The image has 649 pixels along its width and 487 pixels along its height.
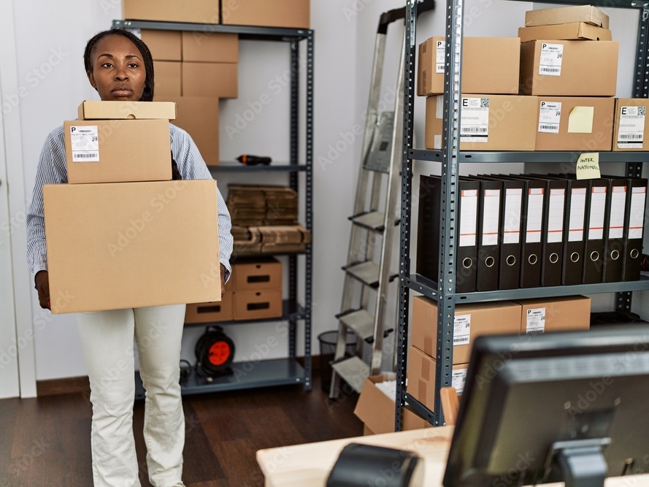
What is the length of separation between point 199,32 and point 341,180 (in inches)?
44.9

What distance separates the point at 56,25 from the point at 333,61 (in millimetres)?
1438

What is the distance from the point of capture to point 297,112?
3587 mm

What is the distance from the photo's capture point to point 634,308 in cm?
256

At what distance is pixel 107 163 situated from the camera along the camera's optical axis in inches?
67.7

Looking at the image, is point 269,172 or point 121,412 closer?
point 121,412

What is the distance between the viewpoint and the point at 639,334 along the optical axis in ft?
2.95

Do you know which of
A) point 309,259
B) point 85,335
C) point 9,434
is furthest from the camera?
point 309,259

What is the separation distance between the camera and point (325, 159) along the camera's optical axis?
3732 mm

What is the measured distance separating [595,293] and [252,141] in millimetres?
1928

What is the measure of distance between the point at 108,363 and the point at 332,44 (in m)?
2.30

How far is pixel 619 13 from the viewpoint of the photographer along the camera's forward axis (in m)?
2.40

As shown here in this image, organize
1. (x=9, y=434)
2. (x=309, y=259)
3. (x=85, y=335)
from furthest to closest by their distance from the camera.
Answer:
(x=309, y=259)
(x=9, y=434)
(x=85, y=335)

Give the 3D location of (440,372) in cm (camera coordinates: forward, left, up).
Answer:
(209, -37, -41)

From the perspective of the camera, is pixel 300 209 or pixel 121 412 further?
pixel 300 209

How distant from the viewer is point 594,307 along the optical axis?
260 centimetres

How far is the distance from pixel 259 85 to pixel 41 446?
206cm

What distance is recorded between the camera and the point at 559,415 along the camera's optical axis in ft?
3.03

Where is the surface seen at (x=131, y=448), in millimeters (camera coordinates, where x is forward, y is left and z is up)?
(2119, 623, -663)

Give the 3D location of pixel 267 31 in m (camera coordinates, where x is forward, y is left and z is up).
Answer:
(3.18, 0.27, 1.02)

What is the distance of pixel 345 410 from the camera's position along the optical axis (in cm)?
326

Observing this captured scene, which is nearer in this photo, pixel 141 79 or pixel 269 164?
pixel 141 79

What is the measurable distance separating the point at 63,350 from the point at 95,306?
6.14ft
